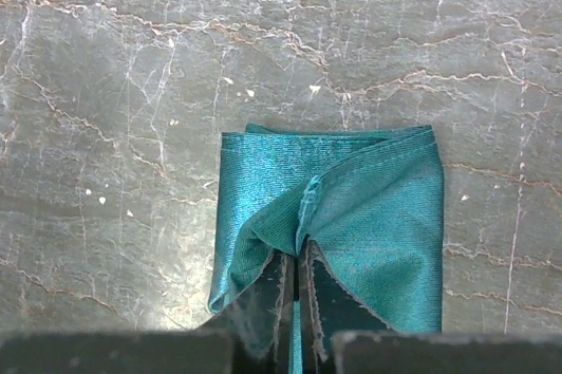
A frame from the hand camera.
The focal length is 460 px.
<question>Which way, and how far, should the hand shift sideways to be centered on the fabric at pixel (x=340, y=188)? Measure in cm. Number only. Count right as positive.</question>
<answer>1.5</answer>
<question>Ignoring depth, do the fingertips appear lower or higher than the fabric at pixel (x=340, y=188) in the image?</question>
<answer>lower</answer>
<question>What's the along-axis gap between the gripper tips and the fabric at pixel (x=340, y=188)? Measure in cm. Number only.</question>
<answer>2.6</answer>
